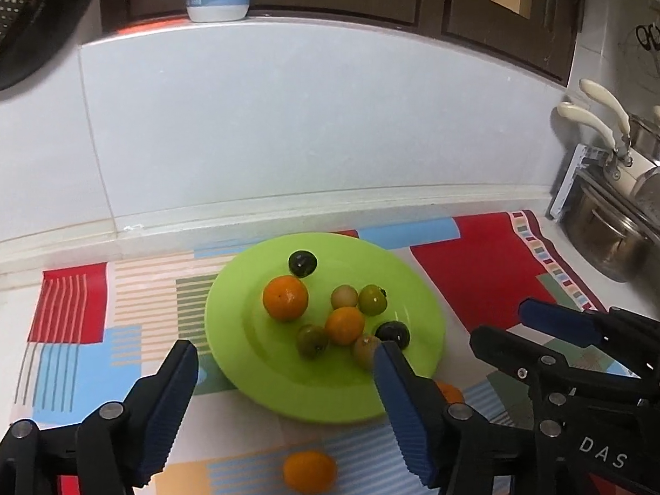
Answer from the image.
Prompt: Given the green plate and the smaller orange at (308, 470), return the one closer to the camera.
Response: The smaller orange, it seems.

Prompt: Before I pick it up, is the small orange at (284, 295) wider than 3 inches? Return a boolean.
Response: false

Prompt: What's the distance between the small orange at (284, 295) and the green plate at (251, 346)? Roughly is fine.
Response: Straight line: 2 inches.

